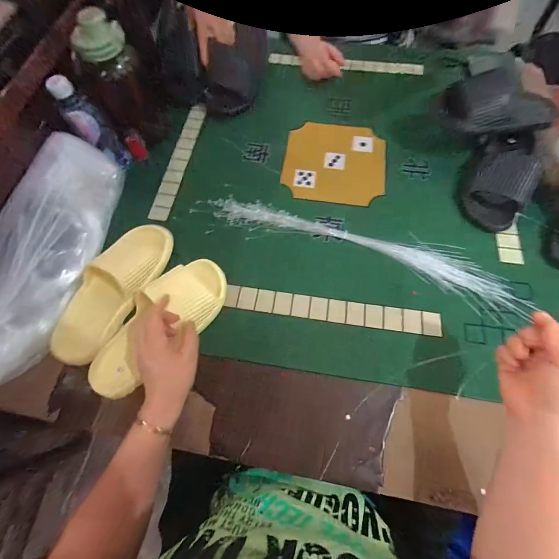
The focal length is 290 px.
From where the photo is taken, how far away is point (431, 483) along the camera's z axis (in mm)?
417

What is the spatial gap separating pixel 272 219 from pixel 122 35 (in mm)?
426

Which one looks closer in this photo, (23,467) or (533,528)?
(533,528)

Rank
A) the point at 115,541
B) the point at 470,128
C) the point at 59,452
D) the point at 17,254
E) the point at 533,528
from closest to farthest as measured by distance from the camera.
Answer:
the point at 533,528, the point at 115,541, the point at 17,254, the point at 470,128, the point at 59,452

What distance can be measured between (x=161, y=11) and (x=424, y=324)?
0.939 m

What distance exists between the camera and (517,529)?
0.298m

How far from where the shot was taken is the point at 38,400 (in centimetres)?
48.3

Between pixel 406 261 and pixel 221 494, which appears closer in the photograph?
pixel 221 494

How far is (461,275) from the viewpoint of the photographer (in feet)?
1.637

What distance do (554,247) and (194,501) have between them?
0.783 meters

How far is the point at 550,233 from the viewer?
19.82 inches

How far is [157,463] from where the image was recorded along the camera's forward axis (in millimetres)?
373

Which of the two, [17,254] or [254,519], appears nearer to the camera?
[254,519]

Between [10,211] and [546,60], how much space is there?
1695mm

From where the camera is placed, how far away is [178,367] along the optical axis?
38.3 cm

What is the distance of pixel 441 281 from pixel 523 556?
347 mm

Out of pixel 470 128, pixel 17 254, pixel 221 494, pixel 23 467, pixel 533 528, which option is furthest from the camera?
pixel 23 467

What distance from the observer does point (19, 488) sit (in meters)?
0.676

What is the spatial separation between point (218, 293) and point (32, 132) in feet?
1.397

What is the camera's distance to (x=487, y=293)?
0.485m

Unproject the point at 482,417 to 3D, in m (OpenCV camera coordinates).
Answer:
(0.291, 0.196, 0.412)

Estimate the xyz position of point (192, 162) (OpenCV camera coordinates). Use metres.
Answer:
(-0.195, -0.265, 0.649)

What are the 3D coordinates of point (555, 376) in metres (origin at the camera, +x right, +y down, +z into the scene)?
(0.297, 0.103, 0.306)
